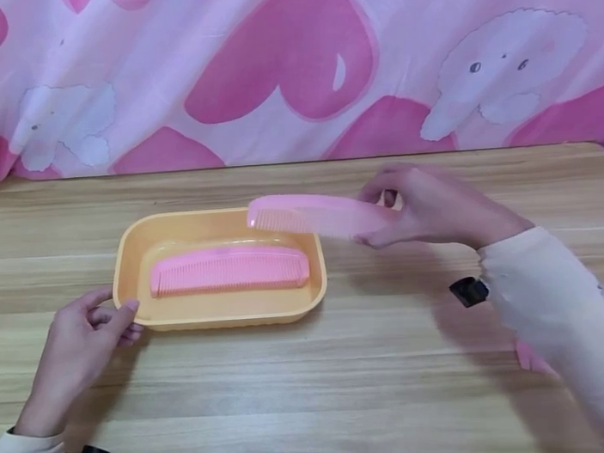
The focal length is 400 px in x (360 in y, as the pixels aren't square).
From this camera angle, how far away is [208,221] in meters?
0.534

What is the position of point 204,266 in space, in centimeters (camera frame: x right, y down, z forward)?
(-11.9, 5.4, 47.6)

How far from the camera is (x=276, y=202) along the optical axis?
0.444 meters

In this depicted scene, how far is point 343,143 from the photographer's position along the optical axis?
632 millimetres

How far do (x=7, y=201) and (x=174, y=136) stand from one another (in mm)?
293

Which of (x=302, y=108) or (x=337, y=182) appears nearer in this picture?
(x=302, y=108)

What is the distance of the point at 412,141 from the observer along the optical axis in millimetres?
652

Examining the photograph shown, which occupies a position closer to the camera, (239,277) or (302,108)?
(239,277)

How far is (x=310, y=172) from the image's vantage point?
645 mm

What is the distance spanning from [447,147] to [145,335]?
0.547 meters

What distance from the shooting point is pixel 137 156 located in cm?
57.9

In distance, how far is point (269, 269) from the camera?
49.2 cm

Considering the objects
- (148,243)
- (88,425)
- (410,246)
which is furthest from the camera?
(410,246)

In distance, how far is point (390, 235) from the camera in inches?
16.28

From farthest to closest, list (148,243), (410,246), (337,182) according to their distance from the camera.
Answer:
(337,182) → (410,246) → (148,243)

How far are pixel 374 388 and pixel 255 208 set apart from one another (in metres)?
0.253

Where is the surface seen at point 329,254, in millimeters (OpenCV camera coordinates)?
(35, 41, 550)

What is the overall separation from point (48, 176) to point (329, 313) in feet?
1.614

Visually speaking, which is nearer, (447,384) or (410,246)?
(447,384)

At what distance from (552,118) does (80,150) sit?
70.9 cm

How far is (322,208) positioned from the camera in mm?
454

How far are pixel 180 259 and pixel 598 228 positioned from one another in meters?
0.555

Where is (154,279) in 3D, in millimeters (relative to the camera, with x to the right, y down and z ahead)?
(-182, 73, 474)
